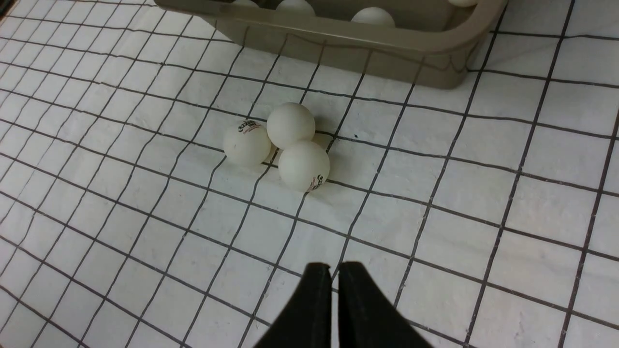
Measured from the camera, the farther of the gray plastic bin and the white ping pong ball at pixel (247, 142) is the white ping pong ball.
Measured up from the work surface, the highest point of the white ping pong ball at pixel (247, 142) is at 4 cm.
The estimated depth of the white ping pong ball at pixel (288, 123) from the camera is 35 cm.
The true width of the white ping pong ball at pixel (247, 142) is 4 cm.
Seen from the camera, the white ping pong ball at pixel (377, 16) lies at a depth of 35 cm.
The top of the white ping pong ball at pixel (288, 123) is 3 cm above the work surface.
